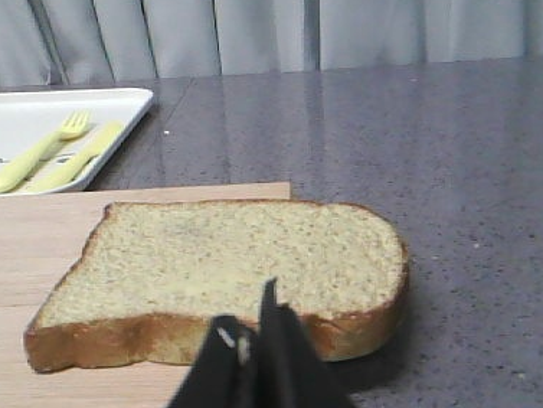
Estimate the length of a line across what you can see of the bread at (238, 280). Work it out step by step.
Physical size ≈ 14.1 cm
Edges: (54, 288), (408, 274)
Size in pixels = √((408 - 54)² + (288 - 274)²) = 354 px
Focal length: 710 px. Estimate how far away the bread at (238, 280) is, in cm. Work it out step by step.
Depth = focal length · physical size / size in pixels = 710 · 14.1 / 354 = 28.3 cm
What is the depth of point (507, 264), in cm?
34.2
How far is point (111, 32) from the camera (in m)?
0.762
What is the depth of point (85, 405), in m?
0.245
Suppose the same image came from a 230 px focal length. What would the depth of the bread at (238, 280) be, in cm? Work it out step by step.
Depth = focal length · physical size / size in pixels = 230 · 14.1 / 354 = 9.2 cm
